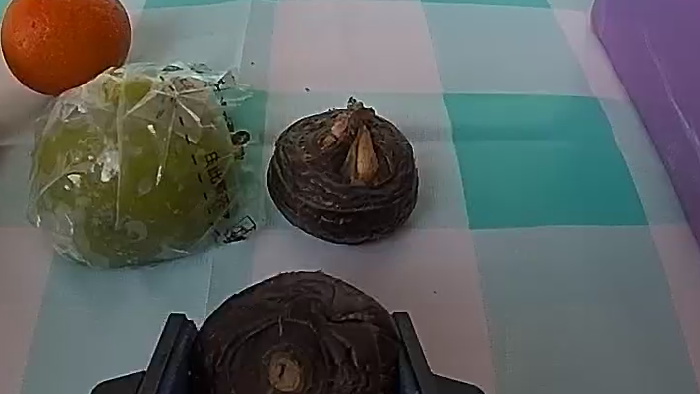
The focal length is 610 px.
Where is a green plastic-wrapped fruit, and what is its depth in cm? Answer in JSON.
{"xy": [140, 150], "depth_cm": 13.9}
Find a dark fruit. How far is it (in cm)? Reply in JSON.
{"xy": [298, 359], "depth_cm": 10.3}
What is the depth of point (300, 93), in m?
0.20
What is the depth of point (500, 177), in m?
0.17
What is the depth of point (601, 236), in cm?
15.4
